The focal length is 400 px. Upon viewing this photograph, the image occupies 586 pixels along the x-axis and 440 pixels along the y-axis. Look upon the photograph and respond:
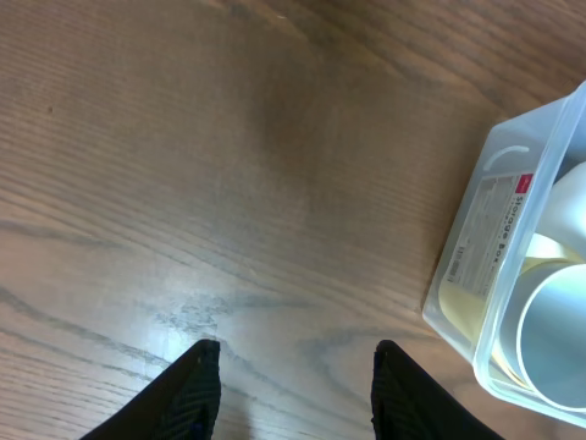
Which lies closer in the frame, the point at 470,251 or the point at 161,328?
the point at 470,251

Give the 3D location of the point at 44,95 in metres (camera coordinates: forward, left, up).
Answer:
(0.267, 0.169, 0.084)

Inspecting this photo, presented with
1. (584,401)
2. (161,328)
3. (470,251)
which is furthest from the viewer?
(161,328)

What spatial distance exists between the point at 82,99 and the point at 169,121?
0.196ft

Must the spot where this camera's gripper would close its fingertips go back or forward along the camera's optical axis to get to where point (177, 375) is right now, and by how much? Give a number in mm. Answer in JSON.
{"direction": "back", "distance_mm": 21}

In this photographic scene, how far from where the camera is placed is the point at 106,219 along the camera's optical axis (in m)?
0.28

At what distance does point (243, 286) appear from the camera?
292 millimetres

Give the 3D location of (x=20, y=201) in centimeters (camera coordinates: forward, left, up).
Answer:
(27.0, 18.8, 1.3)

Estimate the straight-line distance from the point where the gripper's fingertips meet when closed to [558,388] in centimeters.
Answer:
18.4

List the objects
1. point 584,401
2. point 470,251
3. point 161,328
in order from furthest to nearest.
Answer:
point 161,328 → point 470,251 → point 584,401

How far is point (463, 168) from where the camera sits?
307mm

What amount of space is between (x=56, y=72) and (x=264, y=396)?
0.27 m

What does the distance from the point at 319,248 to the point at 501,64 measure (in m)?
0.20

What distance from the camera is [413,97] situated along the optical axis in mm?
298

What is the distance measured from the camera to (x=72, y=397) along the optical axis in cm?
28.2

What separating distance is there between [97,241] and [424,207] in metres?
0.24

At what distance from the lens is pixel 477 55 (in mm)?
302

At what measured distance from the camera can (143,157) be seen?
27.8cm

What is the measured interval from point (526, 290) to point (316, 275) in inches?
5.50

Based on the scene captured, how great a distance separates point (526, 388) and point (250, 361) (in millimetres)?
179

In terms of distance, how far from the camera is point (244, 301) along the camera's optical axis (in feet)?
0.96

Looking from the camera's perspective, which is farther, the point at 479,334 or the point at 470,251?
the point at 470,251

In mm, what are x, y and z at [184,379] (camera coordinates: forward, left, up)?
(71, 20, -29)

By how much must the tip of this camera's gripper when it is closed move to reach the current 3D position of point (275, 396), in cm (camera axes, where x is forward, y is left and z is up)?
(20.5, 1.2, -10.0)

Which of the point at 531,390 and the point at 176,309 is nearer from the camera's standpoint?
the point at 531,390

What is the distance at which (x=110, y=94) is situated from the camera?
273mm

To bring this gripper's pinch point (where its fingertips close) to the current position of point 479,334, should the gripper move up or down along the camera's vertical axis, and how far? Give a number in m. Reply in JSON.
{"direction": "down", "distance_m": 0.024}
